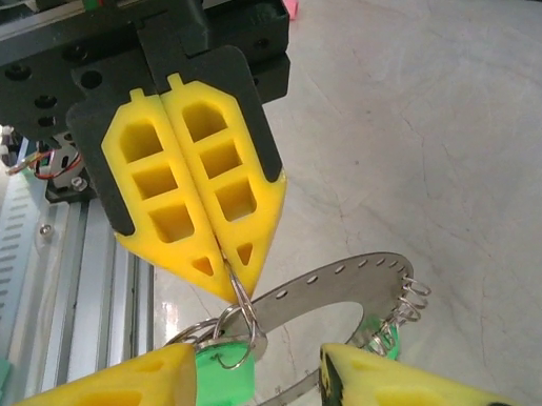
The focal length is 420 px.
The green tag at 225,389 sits 4.0 centimetres from the gripper's fingertips.
